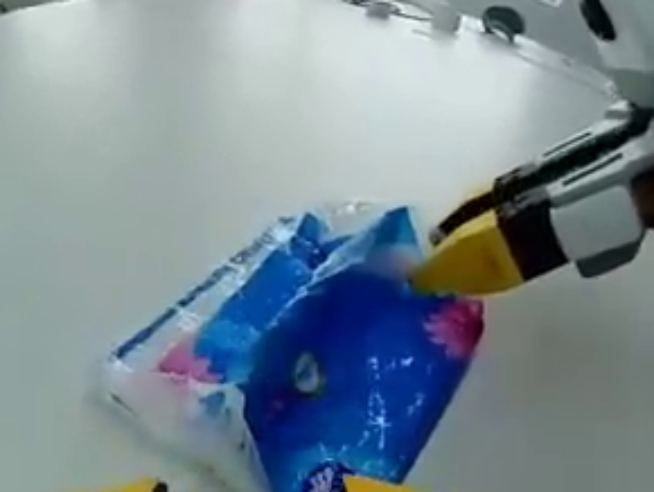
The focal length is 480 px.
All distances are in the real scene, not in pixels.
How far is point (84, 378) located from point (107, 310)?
3.5cm

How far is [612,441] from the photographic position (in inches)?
6.92

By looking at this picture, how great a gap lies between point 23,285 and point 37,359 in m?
0.044

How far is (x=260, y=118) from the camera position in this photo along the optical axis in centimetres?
35.8

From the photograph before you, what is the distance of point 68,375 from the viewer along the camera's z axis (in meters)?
0.149

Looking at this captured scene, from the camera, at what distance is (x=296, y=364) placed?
15.3 cm

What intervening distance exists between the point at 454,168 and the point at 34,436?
1.065 feet

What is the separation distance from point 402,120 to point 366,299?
26.8cm

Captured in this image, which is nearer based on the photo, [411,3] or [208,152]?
[208,152]

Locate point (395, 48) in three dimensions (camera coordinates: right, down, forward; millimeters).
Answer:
(113, -301, 682)

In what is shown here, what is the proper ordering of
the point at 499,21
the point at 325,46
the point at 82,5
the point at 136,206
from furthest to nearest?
the point at 499,21 → the point at 82,5 → the point at 325,46 → the point at 136,206

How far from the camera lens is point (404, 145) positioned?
14.55 inches

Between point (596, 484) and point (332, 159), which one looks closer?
point (596, 484)

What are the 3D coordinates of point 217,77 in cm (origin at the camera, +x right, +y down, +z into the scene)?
(-9.9, -16.0, 42.1)

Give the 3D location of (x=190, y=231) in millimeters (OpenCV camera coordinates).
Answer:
(-68, -8, 230)

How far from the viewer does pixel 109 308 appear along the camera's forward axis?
17.9 centimetres

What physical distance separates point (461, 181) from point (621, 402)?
0.195m

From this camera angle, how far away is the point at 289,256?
0.214 m

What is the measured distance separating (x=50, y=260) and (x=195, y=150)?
132mm

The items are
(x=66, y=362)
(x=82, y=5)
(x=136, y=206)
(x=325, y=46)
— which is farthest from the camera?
(x=82, y=5)

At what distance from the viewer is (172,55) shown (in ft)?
1.530

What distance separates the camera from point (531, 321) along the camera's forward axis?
9.06 inches

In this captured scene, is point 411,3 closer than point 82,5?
No
